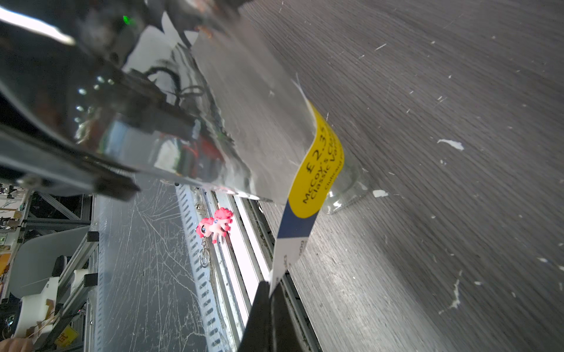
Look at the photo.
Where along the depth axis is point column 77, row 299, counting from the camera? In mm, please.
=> 540mm
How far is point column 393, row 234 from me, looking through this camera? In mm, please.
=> 158mm
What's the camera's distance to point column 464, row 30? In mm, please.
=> 157mm
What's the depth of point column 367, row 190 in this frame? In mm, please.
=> 176mm
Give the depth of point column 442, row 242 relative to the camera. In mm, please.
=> 140mm
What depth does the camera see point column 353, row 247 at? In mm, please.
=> 173mm
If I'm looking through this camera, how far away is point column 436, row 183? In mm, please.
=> 148mm
